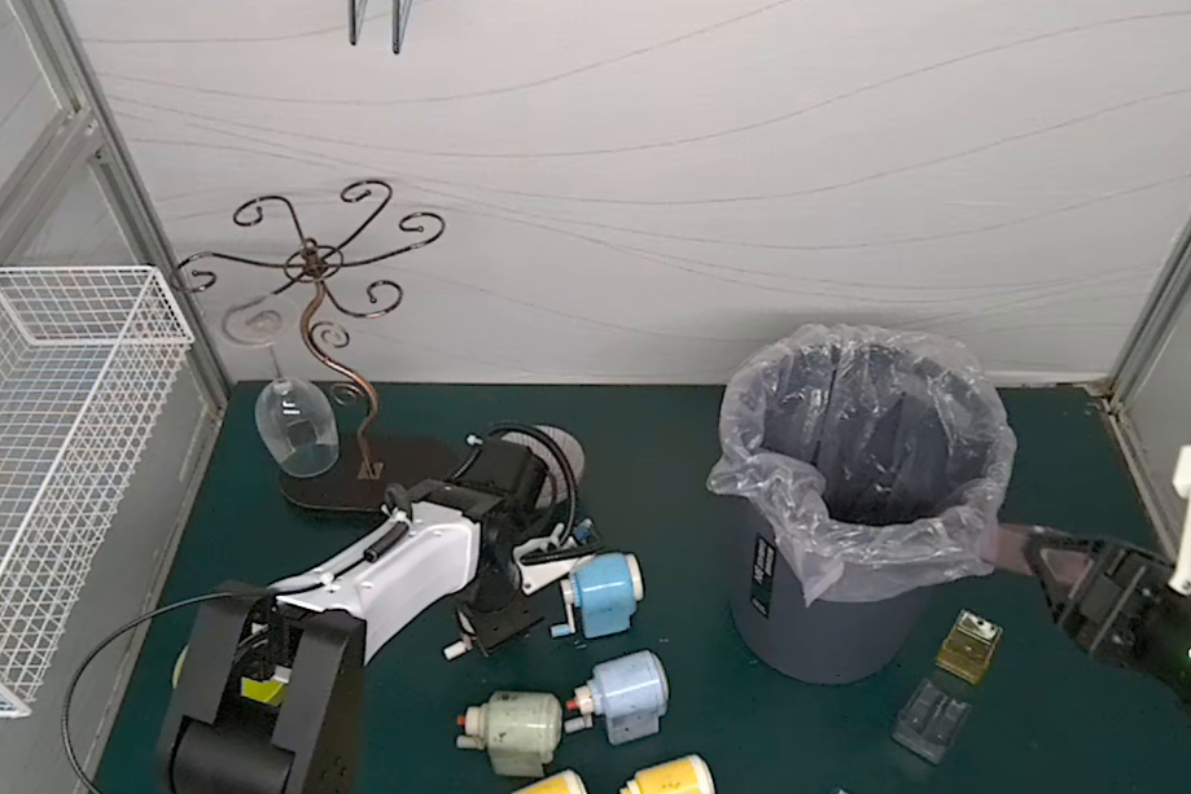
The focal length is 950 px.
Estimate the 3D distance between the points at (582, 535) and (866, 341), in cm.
32.2
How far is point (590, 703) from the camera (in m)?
0.882
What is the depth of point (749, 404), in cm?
83.1
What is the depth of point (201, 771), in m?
0.514
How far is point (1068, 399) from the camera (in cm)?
125.0
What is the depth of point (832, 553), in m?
0.760
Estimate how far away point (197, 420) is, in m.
1.232
